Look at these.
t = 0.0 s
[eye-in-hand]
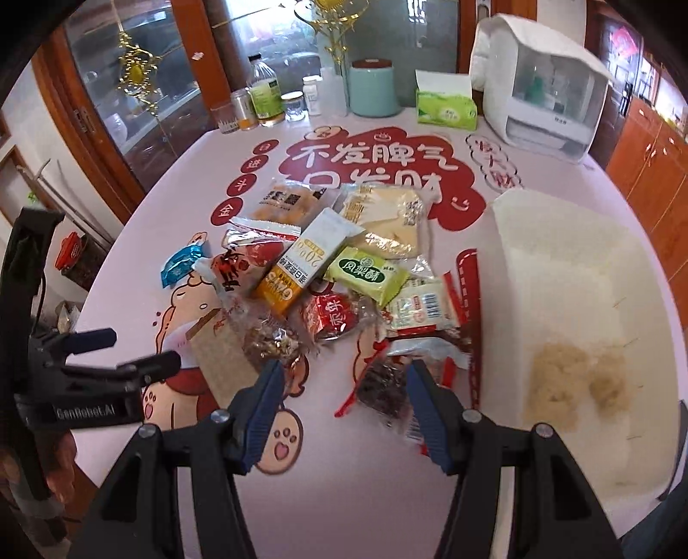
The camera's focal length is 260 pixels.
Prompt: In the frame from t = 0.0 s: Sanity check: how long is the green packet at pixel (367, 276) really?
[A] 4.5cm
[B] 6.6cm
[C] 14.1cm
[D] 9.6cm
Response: B

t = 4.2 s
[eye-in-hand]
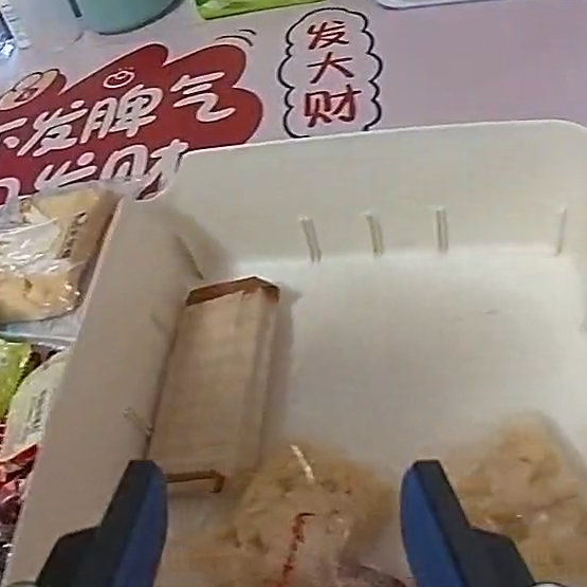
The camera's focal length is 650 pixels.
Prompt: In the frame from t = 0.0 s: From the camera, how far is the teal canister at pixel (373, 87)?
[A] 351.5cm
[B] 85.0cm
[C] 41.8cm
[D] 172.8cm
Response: C

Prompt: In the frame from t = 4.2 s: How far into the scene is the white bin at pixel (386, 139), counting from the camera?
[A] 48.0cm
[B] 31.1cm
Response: B

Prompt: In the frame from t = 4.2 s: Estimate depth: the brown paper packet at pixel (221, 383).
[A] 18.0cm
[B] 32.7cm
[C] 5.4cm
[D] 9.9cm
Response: B

